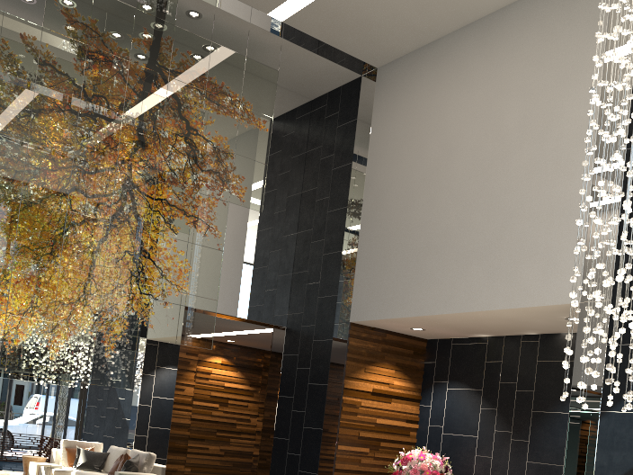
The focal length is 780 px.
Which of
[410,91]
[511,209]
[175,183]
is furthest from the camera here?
[410,91]

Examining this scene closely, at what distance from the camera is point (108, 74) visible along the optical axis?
849cm

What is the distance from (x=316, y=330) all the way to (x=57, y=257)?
343cm

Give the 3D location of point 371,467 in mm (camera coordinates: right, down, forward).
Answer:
(691, 2807, 9271)

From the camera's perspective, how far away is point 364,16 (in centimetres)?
909

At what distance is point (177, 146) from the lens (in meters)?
8.84

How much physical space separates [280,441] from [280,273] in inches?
88.2

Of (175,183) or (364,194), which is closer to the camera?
(175,183)

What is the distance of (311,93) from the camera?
11045 millimetres

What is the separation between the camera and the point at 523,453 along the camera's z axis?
8.37m

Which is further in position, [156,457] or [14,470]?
[156,457]

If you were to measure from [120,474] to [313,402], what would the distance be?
2.51 meters

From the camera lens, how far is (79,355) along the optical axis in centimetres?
780

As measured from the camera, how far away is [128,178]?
27.7 feet

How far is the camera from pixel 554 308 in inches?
283

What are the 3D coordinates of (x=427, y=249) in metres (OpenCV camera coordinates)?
(1.20, 0.14, 8.59)

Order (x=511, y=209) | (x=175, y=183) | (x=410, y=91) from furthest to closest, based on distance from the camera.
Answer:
(x=410, y=91)
(x=175, y=183)
(x=511, y=209)

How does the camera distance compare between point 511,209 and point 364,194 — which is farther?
point 364,194

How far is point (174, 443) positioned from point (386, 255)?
17.9 ft

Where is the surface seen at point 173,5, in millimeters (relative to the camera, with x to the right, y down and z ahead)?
(-1540, -2427, 9079)

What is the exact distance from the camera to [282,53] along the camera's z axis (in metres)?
10.1

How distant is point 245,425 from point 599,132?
942cm

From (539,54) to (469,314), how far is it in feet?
8.36
